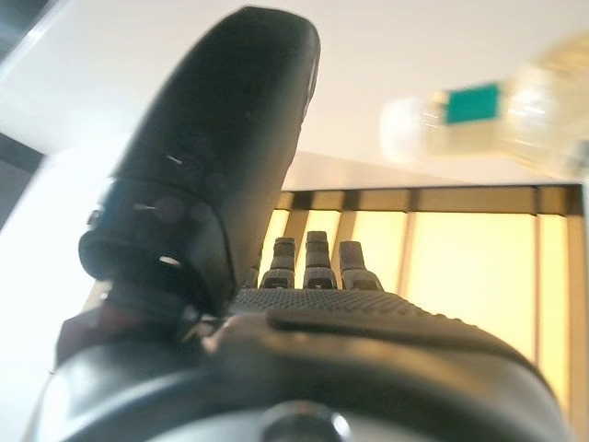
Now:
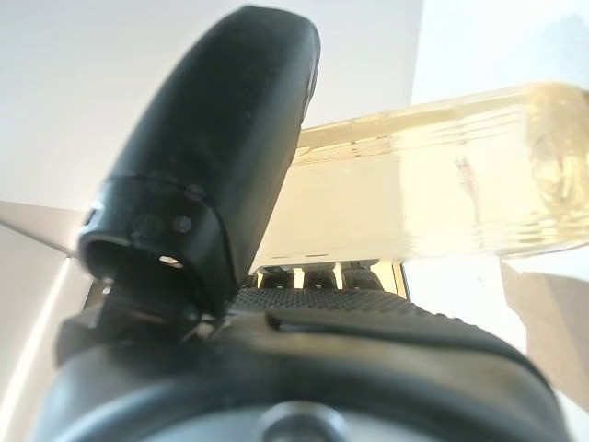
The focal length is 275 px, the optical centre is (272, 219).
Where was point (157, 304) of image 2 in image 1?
on the gripper
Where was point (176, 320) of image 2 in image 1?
on the gripper
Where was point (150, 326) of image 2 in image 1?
on the gripper
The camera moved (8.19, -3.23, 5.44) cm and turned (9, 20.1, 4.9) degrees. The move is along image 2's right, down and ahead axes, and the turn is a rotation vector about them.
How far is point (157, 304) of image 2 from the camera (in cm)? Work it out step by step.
Match in image 1: it moves with the camera, so can't triangulate
Depth by eye ≈ 5.2 cm
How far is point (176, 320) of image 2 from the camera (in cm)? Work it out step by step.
Match in image 1: it moves with the camera, so can't triangulate
Depth by eye ≈ 5.3 cm
